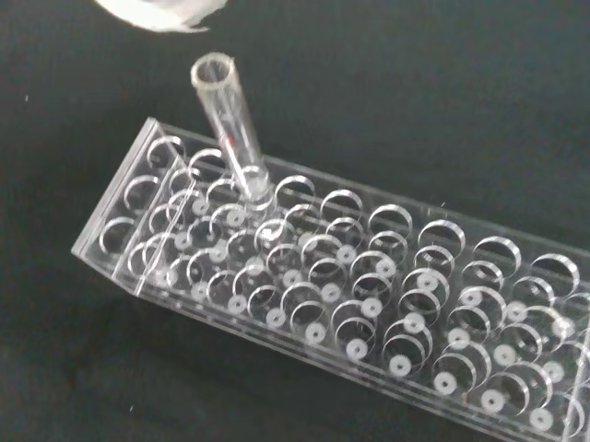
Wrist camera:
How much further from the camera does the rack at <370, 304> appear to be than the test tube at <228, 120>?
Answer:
approximately 8.8cm
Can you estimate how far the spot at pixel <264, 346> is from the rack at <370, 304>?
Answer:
approximately 6.3cm
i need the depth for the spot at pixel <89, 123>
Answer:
approximately 38.7cm
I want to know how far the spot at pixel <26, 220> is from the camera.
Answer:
approximately 36.1cm
